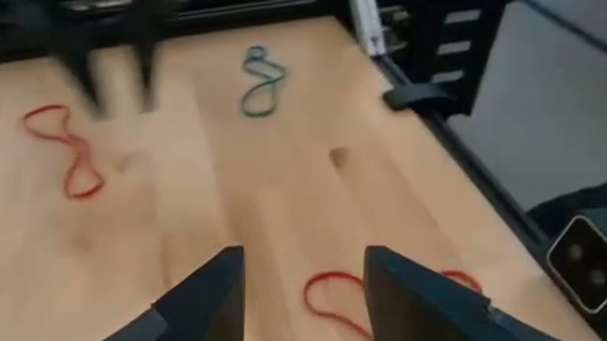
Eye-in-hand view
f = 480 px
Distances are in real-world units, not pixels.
Can you estimate how far pixel (152,331) is from pixel (156,153)? Roughly is fine. Say it as you would aloud.
thirty-four centimetres
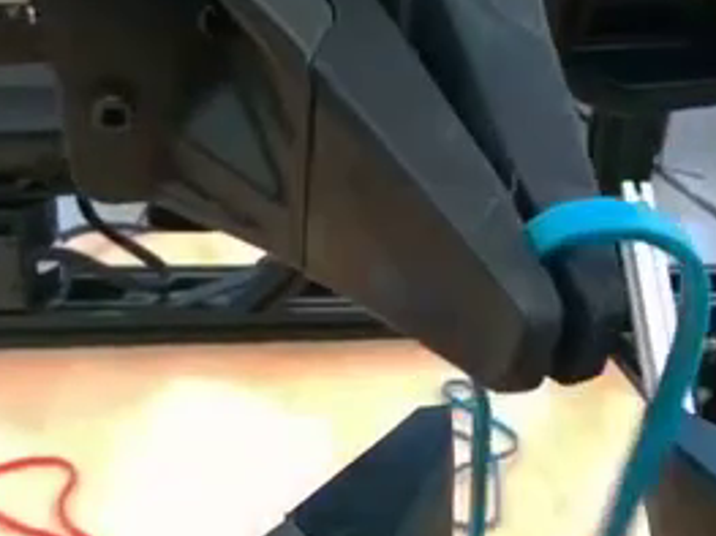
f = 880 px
Can you estimate how far pixel (524,164) is from pixel (325,99)? Roughly is fine. Say it as you would aloud.
two centimetres
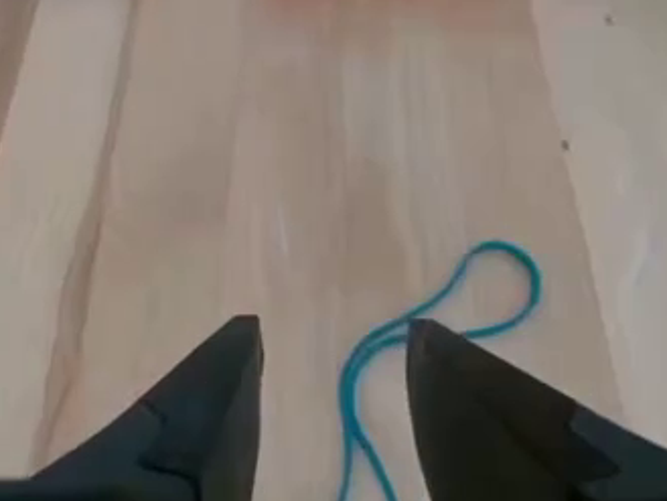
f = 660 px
Can you estimate how far pixel (337,179) is from pixel (440,207)? Roughly is fine. Say it as you would aloud.
four centimetres
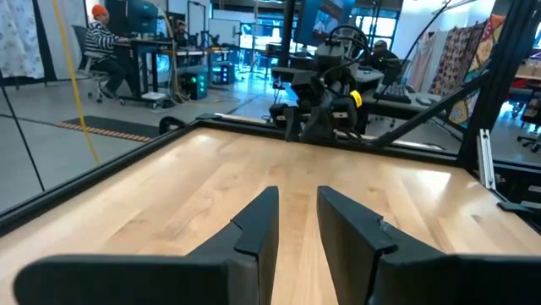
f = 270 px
Can you estimate how far pixel (40,238) is from pixel (230,274)? Roughly is fine. Say it as you would aloud.
forty centimetres
